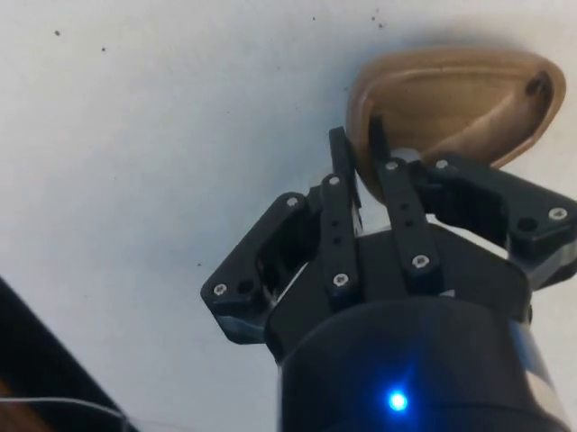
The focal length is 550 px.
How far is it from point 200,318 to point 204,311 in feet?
0.035

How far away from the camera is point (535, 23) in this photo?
0.808 ft

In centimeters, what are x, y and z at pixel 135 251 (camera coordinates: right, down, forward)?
(-11.5, 1.9, 41.0)

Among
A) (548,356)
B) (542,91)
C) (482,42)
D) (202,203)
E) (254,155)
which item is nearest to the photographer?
(542,91)

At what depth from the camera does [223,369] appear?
0.516 m

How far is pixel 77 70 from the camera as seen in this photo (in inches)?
11.95

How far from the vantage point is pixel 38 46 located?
0.973 ft

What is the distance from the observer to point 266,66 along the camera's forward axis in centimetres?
28.3

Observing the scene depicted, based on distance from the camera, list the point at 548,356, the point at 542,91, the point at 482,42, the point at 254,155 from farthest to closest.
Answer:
the point at 548,356, the point at 254,155, the point at 482,42, the point at 542,91

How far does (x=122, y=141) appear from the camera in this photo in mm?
335

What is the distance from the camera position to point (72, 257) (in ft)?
1.404

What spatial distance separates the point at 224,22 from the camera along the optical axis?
0.886 ft

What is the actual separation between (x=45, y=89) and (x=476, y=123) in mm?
236

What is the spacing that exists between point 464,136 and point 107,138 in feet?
0.685

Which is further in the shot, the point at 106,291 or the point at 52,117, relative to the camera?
the point at 106,291

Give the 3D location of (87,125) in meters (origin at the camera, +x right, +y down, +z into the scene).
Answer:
(-0.121, -0.060, 0.330)

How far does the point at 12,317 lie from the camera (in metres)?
0.538

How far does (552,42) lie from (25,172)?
12.62 inches

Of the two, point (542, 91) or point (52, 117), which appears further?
point (52, 117)

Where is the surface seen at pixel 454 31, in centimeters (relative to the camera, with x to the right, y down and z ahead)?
(7.6, -9.0, 25.4)

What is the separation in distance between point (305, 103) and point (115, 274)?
0.750ft

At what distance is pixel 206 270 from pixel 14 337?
30.0 cm

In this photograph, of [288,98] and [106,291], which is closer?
[288,98]
